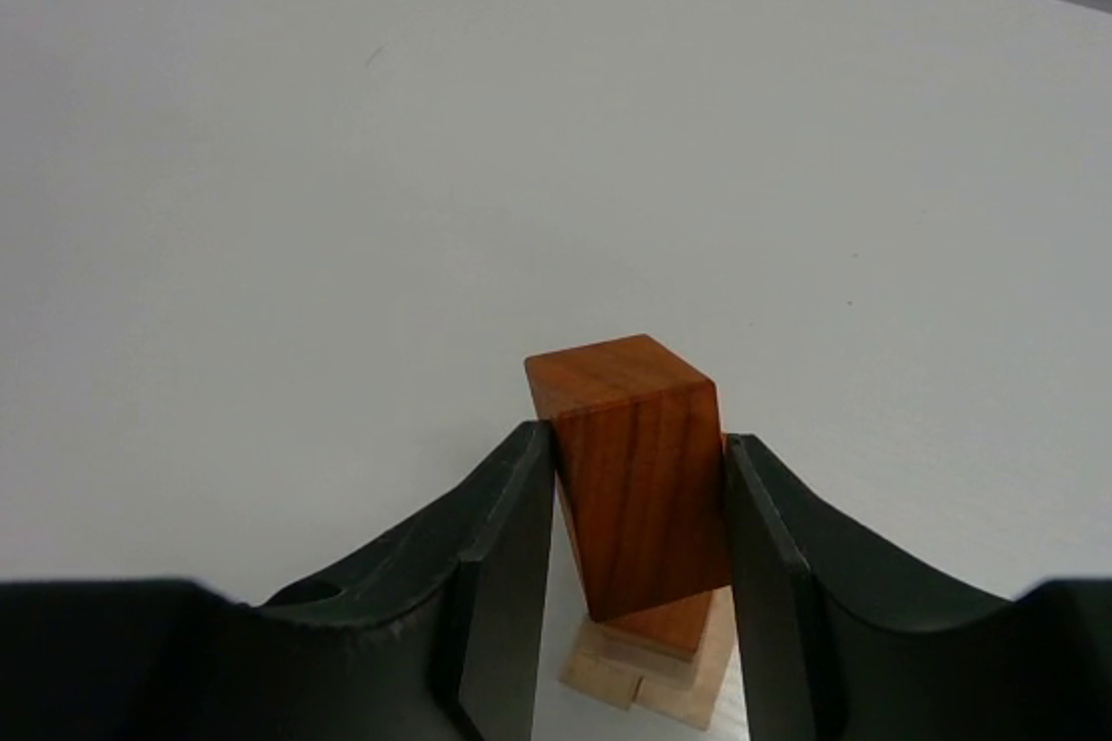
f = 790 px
Query: What does the reddish-brown top block located at (631, 414) measure across? I need it in cm.
Result: 3.0 centimetres
Query: depth from camera for the reddish-brown top block located at (631, 414)
I need it in cm.
Result: 13.8 centimetres
Query: What is the length of the reddish-brown top block located at (631, 414) at its widest or tallest, whichever is longer? I need it in cm.
Result: 5.5 centimetres
